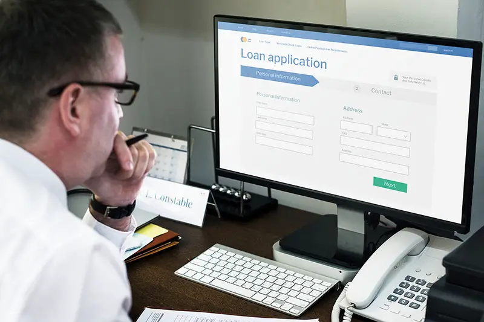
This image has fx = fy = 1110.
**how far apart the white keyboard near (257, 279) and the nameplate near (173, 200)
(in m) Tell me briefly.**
0.34 m

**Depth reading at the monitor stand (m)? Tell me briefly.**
It's about 2.12 m away.

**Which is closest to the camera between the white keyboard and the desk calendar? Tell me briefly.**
The white keyboard, it seems.

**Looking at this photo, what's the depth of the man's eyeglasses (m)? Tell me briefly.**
1.75 m from the camera.

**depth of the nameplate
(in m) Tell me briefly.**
I'd estimate 2.30 m.

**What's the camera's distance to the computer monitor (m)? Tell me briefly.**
Depth: 2.02 m.

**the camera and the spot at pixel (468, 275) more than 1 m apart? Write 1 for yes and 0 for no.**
1

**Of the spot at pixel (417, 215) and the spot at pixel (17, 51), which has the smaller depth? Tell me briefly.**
The spot at pixel (17, 51), I think.

